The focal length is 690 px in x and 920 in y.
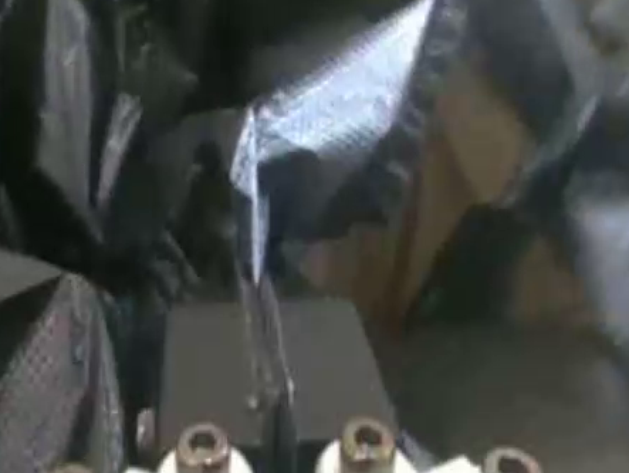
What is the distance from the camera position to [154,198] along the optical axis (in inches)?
4.49

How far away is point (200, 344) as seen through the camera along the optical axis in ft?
0.290

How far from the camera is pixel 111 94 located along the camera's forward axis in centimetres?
11.4

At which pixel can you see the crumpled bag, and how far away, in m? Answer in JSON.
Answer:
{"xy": [85, 108], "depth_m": 0.112}

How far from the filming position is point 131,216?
114 mm
